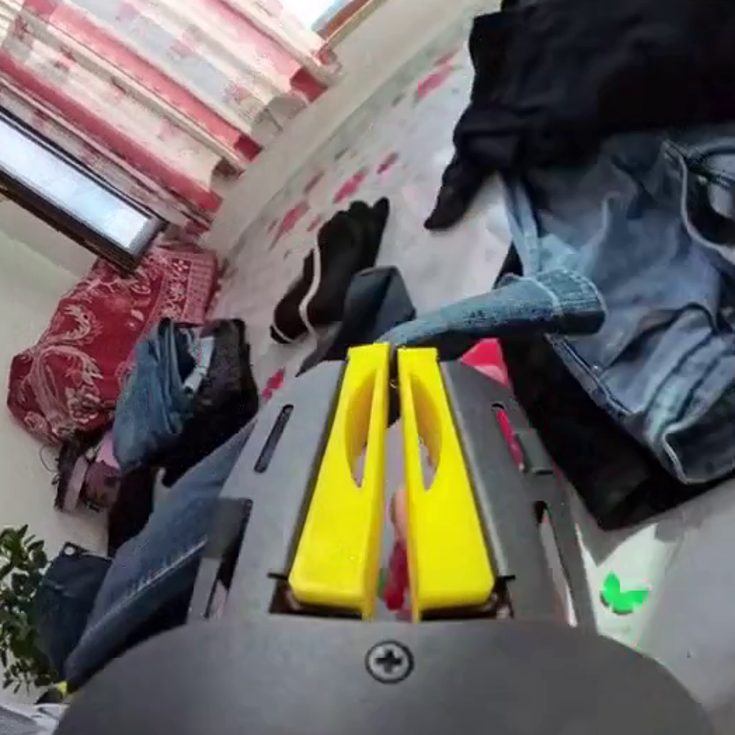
Give me the depth of point (x=291, y=359). (in inches) Answer: It's 38.1 in away.
Quick one: depth of point (x=156, y=396), in inches? Answer: 37.1 in.
Not the pixel distance, the real one: how far is point (x=389, y=177) from point (x=291, y=359), in inches? Answer: 24.9 in
Distance between point (x=156, y=396) and point (x=90, y=425) please
(in inches) Answer: I get 27.2 in.
I'd like the distance from the camera to point (x=90, y=425). (in inches) Answer: Depth: 52.4 in.
Give me the direct distance from point (x=351, y=21) to point (x=438, y=212). (in inches) Answer: The distance is about 59.4 in.
Estimate how far from the lens point (x=389, y=177) is. (in inches) Answer: 43.9 in from the camera.
Looking at this photo, what's the depth of point (x=438, y=212), in inches? Answer: Roughly 29.6 in.
